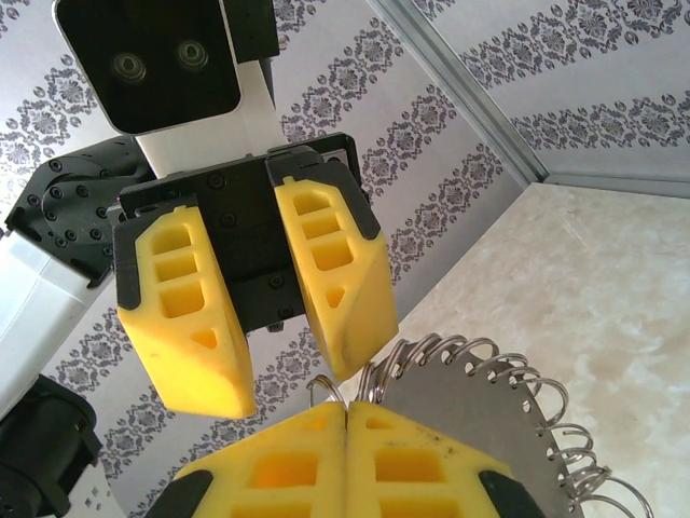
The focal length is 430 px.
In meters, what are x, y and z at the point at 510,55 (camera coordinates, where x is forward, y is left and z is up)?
(0.560, -0.220, 0.277)

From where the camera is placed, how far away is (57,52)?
585 millimetres

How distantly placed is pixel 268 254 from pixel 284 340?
61.0cm

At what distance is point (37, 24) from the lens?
1.879 feet

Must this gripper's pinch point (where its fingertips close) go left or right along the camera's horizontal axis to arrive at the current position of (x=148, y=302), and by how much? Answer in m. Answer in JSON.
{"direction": "left", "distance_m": 0.050}

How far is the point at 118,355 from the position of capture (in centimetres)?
70.7

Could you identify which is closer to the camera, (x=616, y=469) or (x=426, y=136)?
(x=616, y=469)

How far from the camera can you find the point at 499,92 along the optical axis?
2.135ft

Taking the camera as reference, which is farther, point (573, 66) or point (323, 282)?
point (573, 66)

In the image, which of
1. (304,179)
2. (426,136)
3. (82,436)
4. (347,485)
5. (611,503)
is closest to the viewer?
(347,485)

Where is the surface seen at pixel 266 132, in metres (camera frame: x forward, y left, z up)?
(0.157, 0.029, 0.049)

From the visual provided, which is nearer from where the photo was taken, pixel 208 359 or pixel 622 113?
pixel 208 359

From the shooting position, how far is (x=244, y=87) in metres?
0.143

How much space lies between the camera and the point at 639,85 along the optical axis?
438mm

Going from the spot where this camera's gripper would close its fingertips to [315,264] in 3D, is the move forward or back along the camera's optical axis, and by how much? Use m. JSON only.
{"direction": "forward", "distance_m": 0.020}

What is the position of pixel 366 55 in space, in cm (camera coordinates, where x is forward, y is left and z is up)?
(66.3, -3.3, 32.6)

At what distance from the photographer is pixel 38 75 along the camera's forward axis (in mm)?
587

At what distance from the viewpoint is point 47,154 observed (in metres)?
0.614

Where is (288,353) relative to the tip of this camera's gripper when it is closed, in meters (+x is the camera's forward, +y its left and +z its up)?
(0.670, 0.103, -0.126)

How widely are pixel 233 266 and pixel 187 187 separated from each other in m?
0.035

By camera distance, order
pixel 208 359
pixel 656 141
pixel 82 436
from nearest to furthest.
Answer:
1. pixel 208 359
2. pixel 82 436
3. pixel 656 141

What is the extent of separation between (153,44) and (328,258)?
0.264 feet

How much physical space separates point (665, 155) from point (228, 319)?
0.572 meters

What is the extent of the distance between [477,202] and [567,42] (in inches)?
12.72

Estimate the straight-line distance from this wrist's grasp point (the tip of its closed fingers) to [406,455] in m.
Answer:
0.025

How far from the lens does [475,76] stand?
2.179 ft

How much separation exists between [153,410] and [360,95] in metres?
0.643
